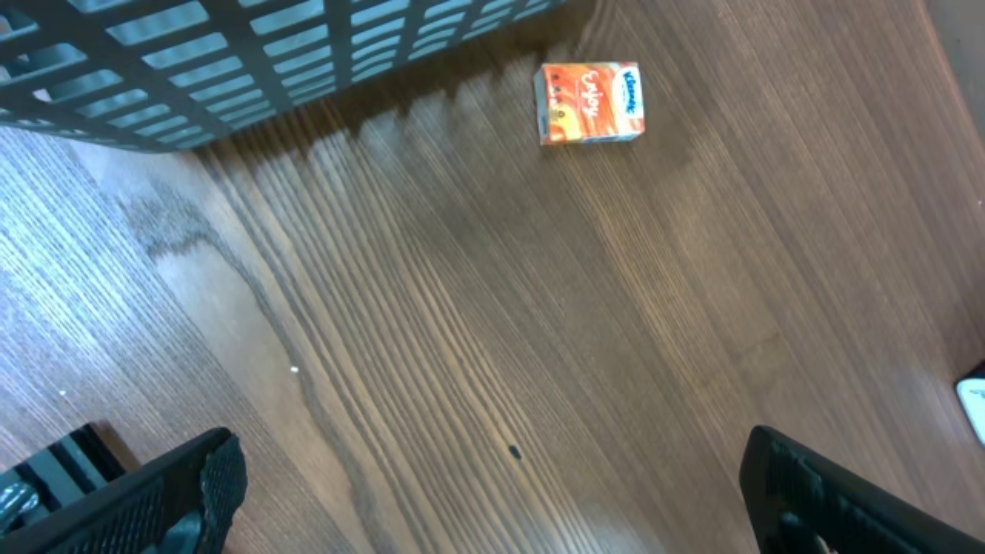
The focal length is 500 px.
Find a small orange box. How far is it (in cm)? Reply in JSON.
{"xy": [590, 93], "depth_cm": 34.6}
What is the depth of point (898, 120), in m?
0.441
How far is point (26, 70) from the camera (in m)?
0.143
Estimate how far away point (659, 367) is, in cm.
39.2
